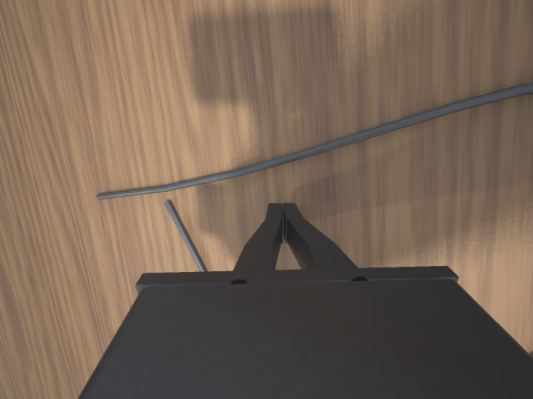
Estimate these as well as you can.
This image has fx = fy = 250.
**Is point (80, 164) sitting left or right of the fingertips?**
I'd say left.

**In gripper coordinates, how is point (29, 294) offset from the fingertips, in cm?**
You'd move 22.1 cm to the left, 11.1 cm down and 6.2 cm forward.

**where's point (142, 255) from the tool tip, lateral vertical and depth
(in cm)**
9.3 cm to the left, 4.6 cm down and 2.9 cm forward from the fingertips.

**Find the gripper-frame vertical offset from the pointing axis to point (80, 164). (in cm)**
Move 1.1 cm up.

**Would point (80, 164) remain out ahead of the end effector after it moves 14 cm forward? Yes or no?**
no

